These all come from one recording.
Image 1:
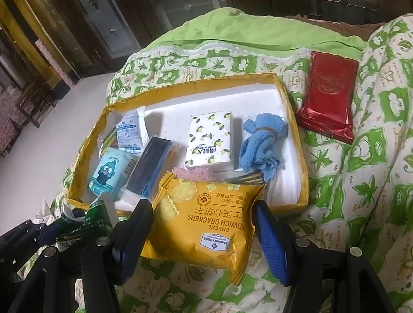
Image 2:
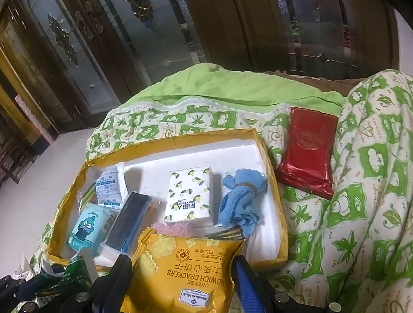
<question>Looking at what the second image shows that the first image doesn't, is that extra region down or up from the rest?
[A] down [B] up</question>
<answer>B</answer>
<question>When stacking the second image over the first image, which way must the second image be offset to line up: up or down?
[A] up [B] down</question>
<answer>A</answer>
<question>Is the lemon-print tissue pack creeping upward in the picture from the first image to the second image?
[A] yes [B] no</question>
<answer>B</answer>
